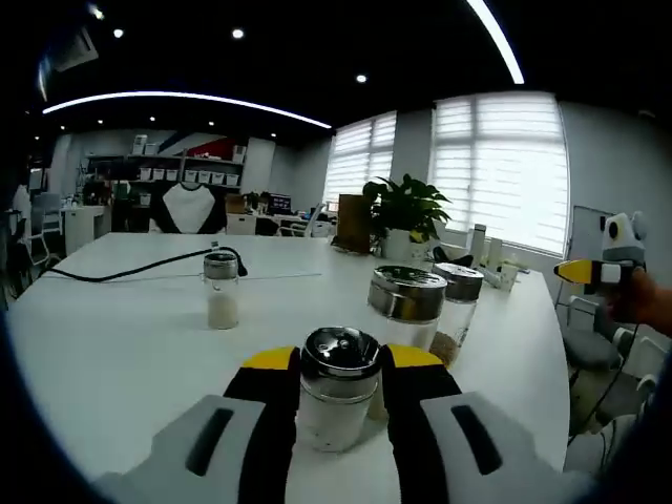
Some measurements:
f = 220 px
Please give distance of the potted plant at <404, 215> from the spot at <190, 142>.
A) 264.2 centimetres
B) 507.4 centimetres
B) 507.4 centimetres
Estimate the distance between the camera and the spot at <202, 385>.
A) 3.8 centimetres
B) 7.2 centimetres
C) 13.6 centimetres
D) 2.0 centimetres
C) 13.6 centimetres
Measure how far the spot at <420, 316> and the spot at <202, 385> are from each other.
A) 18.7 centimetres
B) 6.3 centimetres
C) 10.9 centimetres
A) 18.7 centimetres
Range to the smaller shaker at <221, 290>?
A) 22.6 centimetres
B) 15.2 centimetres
A) 22.6 centimetres
